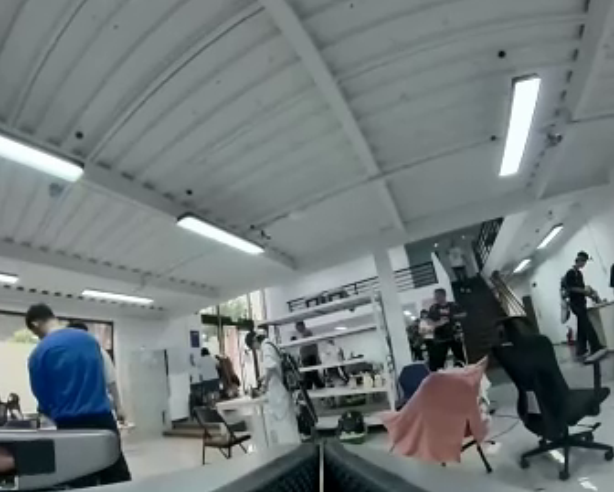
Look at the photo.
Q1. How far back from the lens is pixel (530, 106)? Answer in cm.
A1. Approx. 171 cm

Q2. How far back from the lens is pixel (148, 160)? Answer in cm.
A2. Approx. 235 cm

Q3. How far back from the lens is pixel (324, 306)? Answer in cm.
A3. Approx. 395 cm

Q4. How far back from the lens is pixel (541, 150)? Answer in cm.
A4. Approx. 279 cm

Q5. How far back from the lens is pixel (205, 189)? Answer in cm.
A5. Approx. 288 cm

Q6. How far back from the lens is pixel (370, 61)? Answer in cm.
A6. Approx. 188 cm

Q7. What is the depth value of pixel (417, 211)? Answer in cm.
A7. Approx. 394 cm

